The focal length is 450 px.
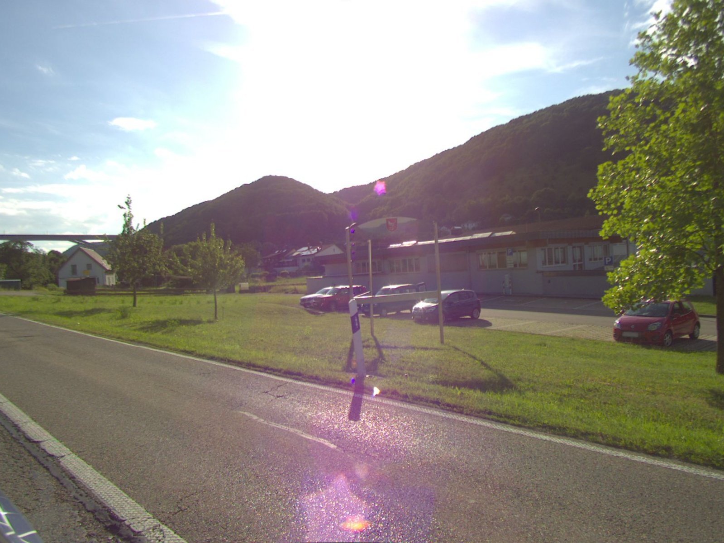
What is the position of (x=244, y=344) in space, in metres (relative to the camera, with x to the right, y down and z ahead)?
(-3.08, 1.85, 11.71)

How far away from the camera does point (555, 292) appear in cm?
3482

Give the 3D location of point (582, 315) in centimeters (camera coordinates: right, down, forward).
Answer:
(1224, 236, 2552)

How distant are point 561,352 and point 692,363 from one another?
2850 millimetres

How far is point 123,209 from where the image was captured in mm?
29185

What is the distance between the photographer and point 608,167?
8.72m

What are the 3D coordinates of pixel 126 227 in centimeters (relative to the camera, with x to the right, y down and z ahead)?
(-1513, -274, 2850)

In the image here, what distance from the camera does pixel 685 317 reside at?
1595cm

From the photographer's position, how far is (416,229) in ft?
43.2

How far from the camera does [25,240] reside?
75.3 meters

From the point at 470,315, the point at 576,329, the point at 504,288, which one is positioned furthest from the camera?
the point at 504,288

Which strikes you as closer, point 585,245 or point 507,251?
point 507,251

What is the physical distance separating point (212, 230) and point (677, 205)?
18700 mm

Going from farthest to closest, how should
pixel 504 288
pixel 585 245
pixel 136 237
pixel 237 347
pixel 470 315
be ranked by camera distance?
pixel 585 245 > pixel 504 288 > pixel 136 237 > pixel 470 315 > pixel 237 347

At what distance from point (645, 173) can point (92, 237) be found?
2987cm

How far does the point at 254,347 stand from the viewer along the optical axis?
11264 mm

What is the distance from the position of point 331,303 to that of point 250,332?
56.2ft

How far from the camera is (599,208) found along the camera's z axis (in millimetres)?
10407

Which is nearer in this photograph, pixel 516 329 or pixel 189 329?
pixel 189 329

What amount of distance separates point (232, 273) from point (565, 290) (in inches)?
979

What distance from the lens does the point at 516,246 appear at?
36951mm

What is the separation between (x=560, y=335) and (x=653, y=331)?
148 inches
